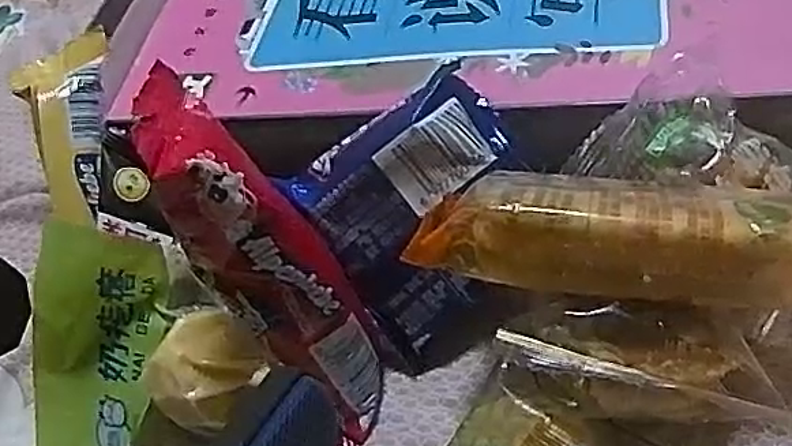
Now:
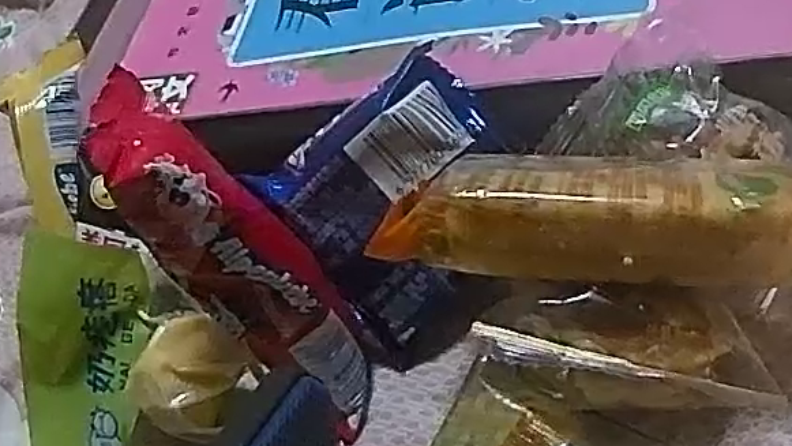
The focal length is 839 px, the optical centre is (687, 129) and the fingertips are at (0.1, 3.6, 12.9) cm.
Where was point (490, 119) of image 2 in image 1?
[513, 138]
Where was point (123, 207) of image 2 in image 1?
[160, 201]
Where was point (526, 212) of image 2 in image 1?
[557, 227]
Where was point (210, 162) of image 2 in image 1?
[247, 162]
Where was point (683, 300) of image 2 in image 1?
[698, 319]
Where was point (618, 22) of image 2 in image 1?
[631, 53]
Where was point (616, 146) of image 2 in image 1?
[633, 171]
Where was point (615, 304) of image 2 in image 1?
[634, 319]
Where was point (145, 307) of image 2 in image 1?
[162, 300]
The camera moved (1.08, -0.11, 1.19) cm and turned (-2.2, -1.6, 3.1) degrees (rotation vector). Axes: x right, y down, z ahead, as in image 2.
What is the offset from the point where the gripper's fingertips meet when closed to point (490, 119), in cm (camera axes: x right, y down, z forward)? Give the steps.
In image 1: (513, 138)
Lens distortion: small
Without the rotation = (513, 138) rotated by (2.2, 1.6, -3.1) degrees = (537, 115)
Shift in x = 537 - 490 = 47 px
Pixels from centre = 537 - 687 = -150 px
Depth = (focal length · move right - pixels from centre · move ahead) / shift = (839 · 1.08 - (-150) · 1.19) / 47 = (906.12 - (-178.5)) / 47 = 1084.62 / 47 = 23.1 cm
Right of the camera = (x - centre x) · depth / focal length = (490 - 687) · 23.1 / 839 = -5.4 cm
Down from the camera = (y - centre y) · depth / focal length = (119 - 129) · 23.1 / 839 = -0.3 cm
Offset = (right, down, depth) - fingertips = (-5.4, -0.3, 23.1) - (0.1, 3.6, 12.9) = (-5.5, -3.9, 10.2) cm
Between the fingers? no
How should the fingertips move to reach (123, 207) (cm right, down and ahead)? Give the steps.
In image 1: (160, 201)
Lens distortion: too large to triangulate
Depth ≈ 14.8 cm
Right of the camera ≈ -12.0 cm
Down from the camera ≈ 1.7 cm
Offset = (right, down, depth) - fingertips = (-12.0, 1.7, 14.8) - (0.1, 3.6, 12.9) = (-12.1, -1.9, 1.9) cm
Between the fingers? no
